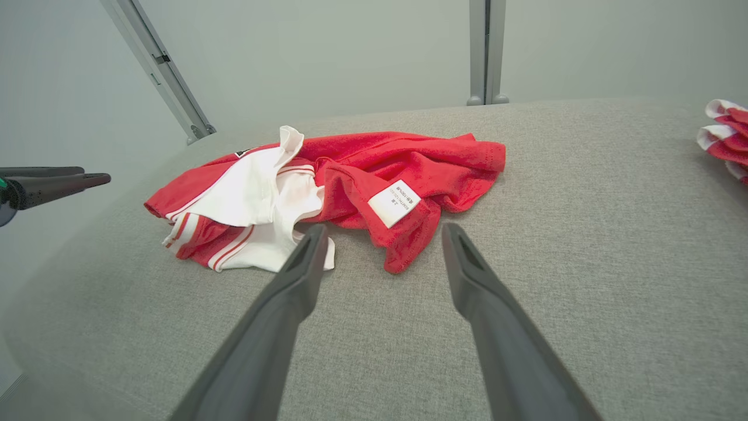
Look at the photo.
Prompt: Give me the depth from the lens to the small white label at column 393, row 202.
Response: Around 21.5 centimetres.

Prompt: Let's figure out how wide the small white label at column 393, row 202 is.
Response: Around 3.2 centimetres.

